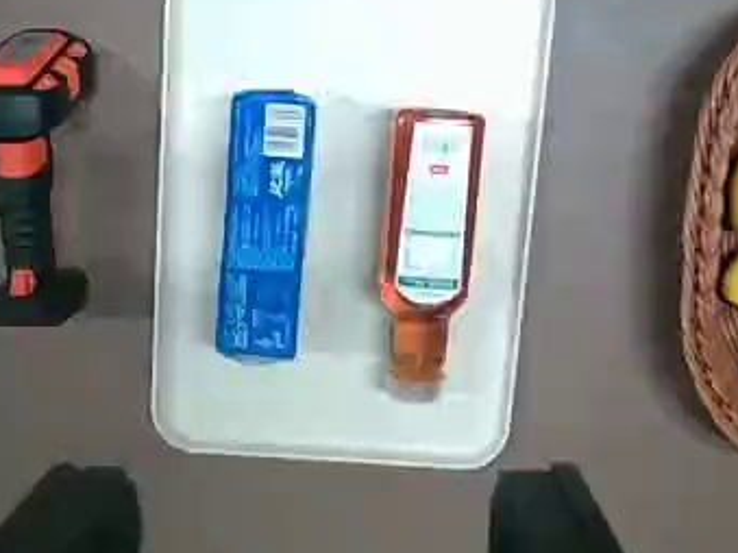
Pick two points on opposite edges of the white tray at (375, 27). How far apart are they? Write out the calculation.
Actual size ≈ 26.4 cm
Opposite edges: (159, 184), (530, 211)
Apparent size = √((530 - 159)² + (211 - 184)²) = 372 px
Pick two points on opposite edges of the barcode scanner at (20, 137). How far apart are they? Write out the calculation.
Actual size ≈ 19.4 cm
Opposite edges: (15, 325), (24, 32)
Apparent size = √((24 - 15)² + (325 - 32)²) = 293 px
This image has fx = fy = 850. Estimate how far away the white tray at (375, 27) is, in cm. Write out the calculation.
Depth = focal length × actual size / apparent size = 850 × 26.4 / 372 = 60.3 cm
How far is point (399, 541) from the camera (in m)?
0.64
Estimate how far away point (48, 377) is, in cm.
61.9
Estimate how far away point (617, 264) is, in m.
0.61
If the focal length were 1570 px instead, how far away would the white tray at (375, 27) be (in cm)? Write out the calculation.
Depth = focal length × actual size / apparent size = 1570 × 26.4 / 372 = 111.4 cm
